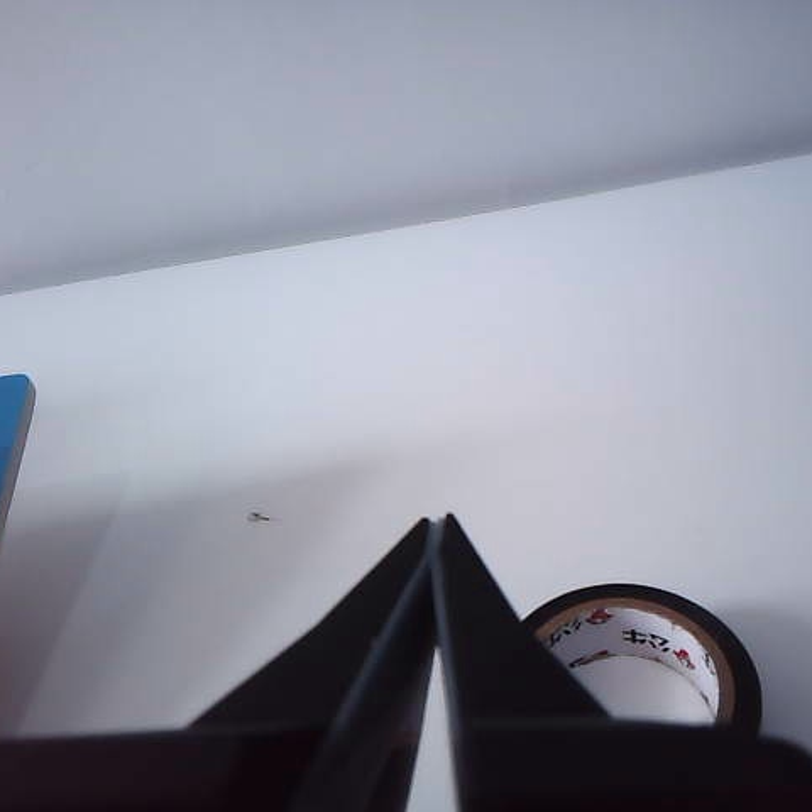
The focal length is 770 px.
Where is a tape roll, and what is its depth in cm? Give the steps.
Pixel: (591, 625)
Edge pixels: (547, 602), (758, 683)
Size in pixels = sqrt((758 - 547)**2 + (683 - 602)**2) = 226 px
True size ~ 5.5 cm
Distance from the camera = focal length * true size / size in pixels = 770 * 5.5 / 226 = 18.7 cm
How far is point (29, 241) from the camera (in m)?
0.537
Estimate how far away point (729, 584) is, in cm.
22.8
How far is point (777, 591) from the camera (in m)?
0.224
